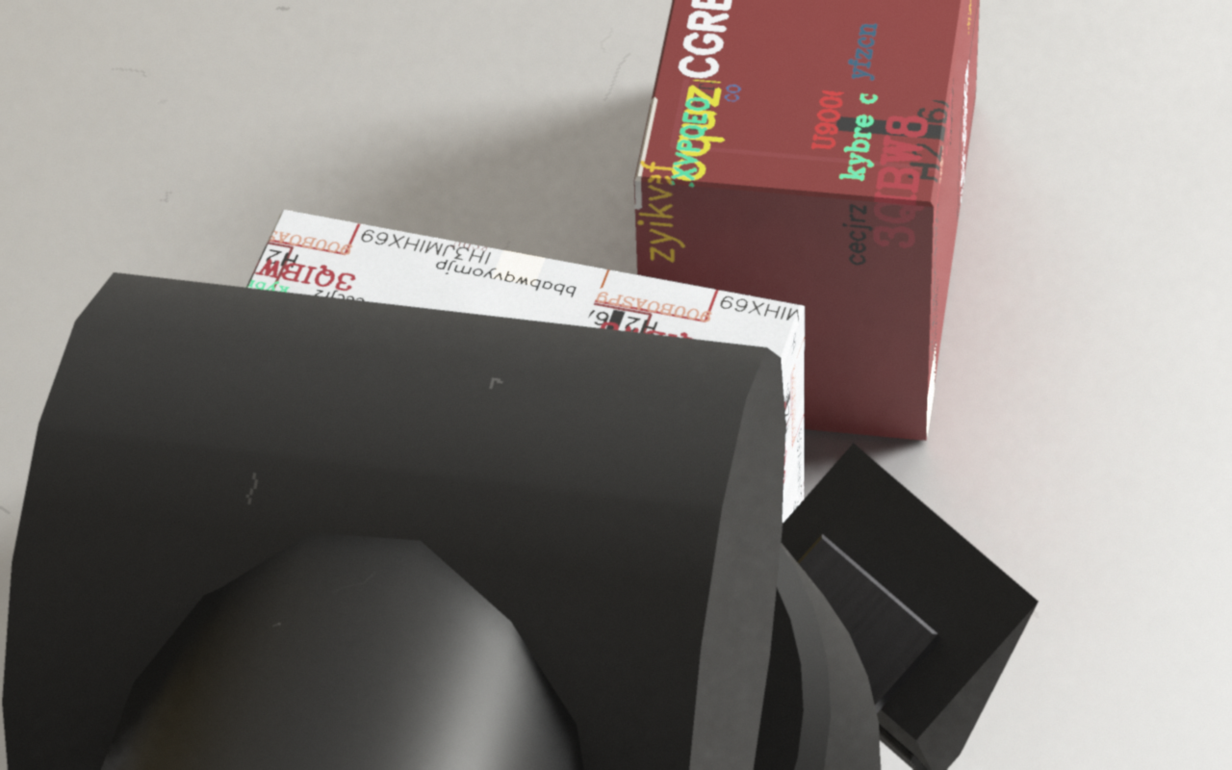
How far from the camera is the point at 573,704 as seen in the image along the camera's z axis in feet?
1.590

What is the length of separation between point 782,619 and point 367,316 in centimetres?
9.5

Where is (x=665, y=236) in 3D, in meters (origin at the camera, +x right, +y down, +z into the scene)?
(0.011, -0.033, 1.030)

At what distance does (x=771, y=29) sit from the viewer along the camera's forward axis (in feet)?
3.444

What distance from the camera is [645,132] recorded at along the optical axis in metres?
1.029

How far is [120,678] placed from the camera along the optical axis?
19.38 inches

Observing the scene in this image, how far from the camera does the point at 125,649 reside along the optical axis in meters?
0.492

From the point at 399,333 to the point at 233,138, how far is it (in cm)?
64.0

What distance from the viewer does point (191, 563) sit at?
1.608 ft

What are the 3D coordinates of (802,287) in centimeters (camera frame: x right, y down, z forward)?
(4.1, -2.2, 103.6)

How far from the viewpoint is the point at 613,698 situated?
48.4cm

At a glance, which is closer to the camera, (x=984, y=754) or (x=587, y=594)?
(x=587, y=594)

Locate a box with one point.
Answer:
(818, 182)

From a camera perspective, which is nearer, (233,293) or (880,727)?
(233,293)

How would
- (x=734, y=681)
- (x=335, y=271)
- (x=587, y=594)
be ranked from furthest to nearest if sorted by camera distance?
1. (x=335, y=271)
2. (x=734, y=681)
3. (x=587, y=594)

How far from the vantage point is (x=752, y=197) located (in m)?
1.017

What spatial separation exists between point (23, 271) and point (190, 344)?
617 mm
